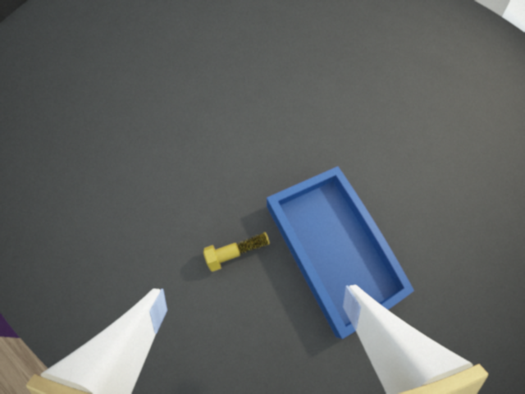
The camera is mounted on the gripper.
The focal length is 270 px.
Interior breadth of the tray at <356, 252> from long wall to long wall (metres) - 0.051 m
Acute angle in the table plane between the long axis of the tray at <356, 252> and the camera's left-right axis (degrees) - 64°
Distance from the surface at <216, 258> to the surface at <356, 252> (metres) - 0.100 m
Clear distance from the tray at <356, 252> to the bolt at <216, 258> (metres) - 0.011 m
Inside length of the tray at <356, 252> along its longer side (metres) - 0.099 m
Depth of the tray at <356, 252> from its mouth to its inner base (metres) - 0.011 m
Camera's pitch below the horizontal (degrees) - 65°
